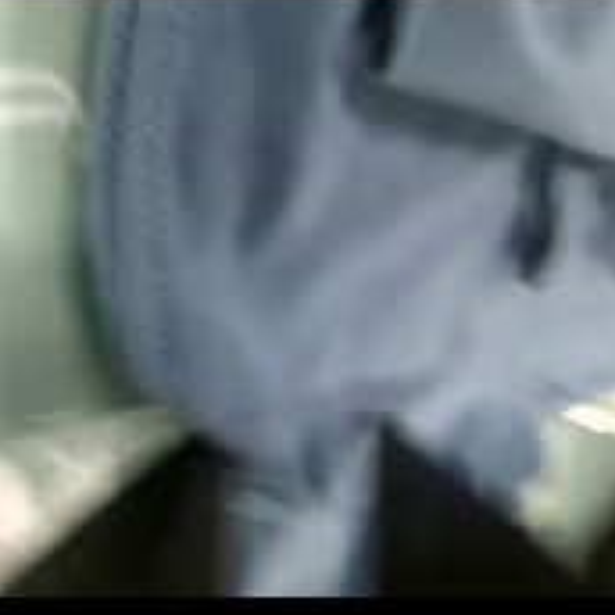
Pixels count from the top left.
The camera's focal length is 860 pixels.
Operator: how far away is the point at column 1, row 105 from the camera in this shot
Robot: roughly 107 millimeters
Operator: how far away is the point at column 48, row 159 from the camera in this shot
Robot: roughly 117 millimeters
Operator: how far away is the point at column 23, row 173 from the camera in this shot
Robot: roughly 115 millimeters
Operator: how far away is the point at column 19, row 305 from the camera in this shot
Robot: roughly 127 millimeters
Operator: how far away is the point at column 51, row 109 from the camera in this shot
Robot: roughly 113 millimeters
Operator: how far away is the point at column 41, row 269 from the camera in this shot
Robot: roughly 126 millimeters
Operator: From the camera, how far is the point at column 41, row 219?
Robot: roughly 122 millimeters
